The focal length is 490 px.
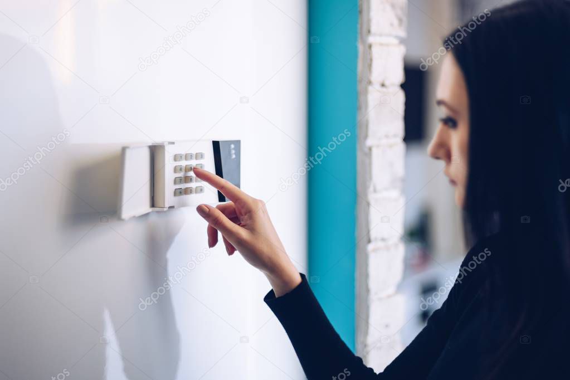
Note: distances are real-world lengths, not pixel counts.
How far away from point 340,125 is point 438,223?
0.97 metres

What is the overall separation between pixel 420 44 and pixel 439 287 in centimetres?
82

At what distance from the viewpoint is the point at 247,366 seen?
0.78 meters

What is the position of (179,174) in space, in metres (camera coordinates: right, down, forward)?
(-0.13, -0.02, 0.61)

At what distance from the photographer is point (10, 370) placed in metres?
0.49

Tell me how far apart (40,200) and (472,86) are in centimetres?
47

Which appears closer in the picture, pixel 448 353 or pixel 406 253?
pixel 448 353

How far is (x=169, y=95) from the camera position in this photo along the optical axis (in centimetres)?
63

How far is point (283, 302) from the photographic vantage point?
26.2 inches

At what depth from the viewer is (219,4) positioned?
2.22 ft

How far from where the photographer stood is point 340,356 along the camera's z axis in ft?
2.20

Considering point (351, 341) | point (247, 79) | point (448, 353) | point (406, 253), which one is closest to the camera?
point (448, 353)

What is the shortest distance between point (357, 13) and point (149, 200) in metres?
0.50

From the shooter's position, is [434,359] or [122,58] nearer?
[122,58]

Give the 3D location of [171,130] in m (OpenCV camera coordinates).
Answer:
(-0.15, -0.08, 0.64)

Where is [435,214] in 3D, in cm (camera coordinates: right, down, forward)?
(53, 9, 172)

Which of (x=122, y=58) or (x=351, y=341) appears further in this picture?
(x=351, y=341)

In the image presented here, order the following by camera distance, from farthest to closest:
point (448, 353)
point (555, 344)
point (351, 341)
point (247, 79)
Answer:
point (351, 341) > point (247, 79) > point (448, 353) > point (555, 344)

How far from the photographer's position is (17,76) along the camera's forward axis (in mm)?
479

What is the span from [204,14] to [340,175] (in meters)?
0.39

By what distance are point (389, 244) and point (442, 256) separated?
0.90 m

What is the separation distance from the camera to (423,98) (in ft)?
5.31

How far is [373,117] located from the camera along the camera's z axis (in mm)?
865
